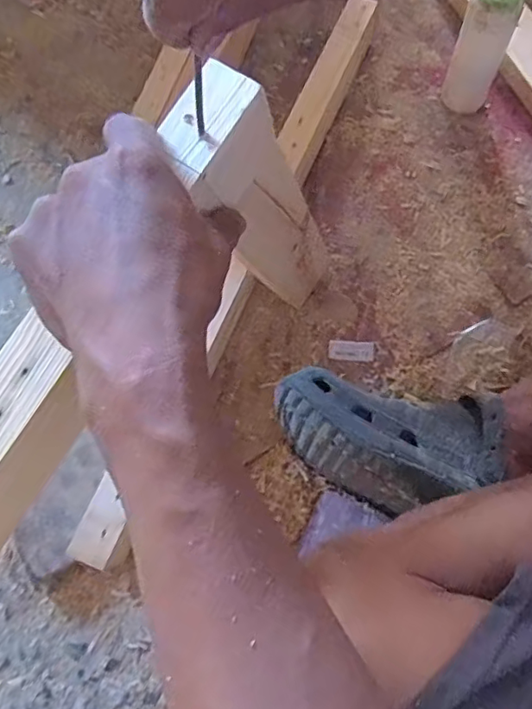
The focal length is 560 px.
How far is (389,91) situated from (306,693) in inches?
26.50

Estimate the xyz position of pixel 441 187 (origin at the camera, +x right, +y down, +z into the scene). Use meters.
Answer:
(0.211, -0.200, 0.640)

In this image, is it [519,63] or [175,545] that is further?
[519,63]

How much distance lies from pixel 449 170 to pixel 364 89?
15.8cm

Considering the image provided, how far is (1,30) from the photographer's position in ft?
2.419

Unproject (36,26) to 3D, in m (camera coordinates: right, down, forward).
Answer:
(-0.303, -0.437, 0.734)

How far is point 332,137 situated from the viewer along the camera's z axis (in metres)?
0.671

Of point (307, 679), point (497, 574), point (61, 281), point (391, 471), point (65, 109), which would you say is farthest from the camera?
point (65, 109)

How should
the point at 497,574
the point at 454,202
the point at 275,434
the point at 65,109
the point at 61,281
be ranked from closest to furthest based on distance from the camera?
1. the point at 61,281
2. the point at 497,574
3. the point at 275,434
4. the point at 454,202
5. the point at 65,109

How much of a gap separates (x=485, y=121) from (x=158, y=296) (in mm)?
599

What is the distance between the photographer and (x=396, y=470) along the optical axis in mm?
465

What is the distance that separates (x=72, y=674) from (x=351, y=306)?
440mm

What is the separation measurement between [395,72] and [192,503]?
659 mm

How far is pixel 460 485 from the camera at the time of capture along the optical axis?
47.0cm

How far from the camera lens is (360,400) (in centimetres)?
49.6

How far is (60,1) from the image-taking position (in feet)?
2.418

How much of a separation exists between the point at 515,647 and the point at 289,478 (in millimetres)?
275

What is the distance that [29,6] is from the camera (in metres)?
0.743

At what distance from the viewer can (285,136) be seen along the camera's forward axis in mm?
600

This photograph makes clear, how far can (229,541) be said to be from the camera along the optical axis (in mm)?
223

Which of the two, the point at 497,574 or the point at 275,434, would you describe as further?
the point at 275,434

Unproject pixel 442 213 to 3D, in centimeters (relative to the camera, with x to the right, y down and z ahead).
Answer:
(20.8, -16.6, 63.1)

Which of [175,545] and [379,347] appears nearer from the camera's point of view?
[175,545]
